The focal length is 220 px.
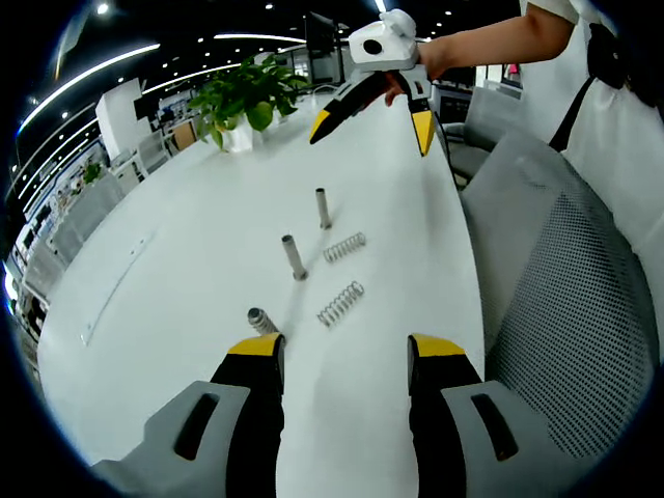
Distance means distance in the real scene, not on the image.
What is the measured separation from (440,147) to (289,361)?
0.574 meters

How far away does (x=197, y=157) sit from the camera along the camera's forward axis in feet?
2.226

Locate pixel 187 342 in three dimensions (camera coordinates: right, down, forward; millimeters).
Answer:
(-174, 113, 184)

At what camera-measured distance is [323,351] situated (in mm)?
181

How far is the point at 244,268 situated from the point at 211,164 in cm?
50.7

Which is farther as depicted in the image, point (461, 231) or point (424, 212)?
point (424, 212)

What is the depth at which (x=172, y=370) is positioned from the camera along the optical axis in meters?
0.157

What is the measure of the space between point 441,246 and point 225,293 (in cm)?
27.2

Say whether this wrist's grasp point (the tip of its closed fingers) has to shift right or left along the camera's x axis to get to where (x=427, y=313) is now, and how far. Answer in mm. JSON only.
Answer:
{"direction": "right", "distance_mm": 82}

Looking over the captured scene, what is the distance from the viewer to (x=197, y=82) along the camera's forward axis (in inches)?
149.53

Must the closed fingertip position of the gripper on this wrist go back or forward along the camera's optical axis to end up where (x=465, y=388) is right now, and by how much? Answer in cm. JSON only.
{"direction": "back", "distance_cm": 5.9}

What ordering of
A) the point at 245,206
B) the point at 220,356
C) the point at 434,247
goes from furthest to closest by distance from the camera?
the point at 245,206, the point at 434,247, the point at 220,356

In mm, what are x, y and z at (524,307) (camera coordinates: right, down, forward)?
(188, 66, 160)

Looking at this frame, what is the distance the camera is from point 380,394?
148mm

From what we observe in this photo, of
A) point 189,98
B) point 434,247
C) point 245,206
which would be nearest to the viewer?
point 434,247

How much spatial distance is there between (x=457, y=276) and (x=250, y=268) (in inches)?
9.77

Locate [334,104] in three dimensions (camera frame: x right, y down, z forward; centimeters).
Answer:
(-0.9, -17.9, 24.3)

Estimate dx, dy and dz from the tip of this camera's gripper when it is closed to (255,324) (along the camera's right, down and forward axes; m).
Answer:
(-0.068, 0.003, 0.034)

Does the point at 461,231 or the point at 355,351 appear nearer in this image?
the point at 355,351

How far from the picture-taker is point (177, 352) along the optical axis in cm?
17.5

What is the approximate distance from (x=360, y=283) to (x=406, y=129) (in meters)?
0.603

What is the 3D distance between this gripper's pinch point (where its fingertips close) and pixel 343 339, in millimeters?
78

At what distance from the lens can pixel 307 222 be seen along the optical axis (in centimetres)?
31.3

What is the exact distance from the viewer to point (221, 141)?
559 mm

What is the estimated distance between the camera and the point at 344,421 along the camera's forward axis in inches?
5.25

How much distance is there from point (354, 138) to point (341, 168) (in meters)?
0.202

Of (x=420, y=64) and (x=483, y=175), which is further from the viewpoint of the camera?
(x=483, y=175)
